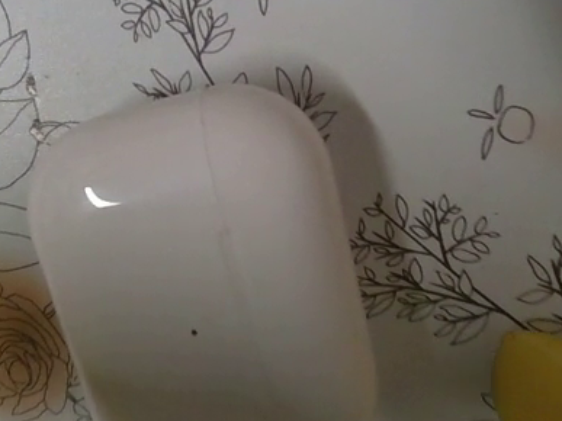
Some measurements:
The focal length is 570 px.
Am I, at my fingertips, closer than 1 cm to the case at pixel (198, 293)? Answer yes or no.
No
